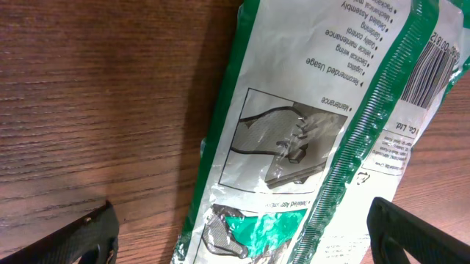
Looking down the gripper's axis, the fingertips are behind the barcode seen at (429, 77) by 0.043 metres.
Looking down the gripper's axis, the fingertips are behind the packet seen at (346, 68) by 0.025 metres.
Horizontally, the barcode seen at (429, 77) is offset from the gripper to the right.
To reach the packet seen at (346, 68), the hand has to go right.
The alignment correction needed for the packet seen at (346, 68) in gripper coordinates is 0.045 metres to the right and 0.053 metres up.
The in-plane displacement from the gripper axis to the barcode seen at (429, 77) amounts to 0.094 metres to the right and 0.046 metres up.
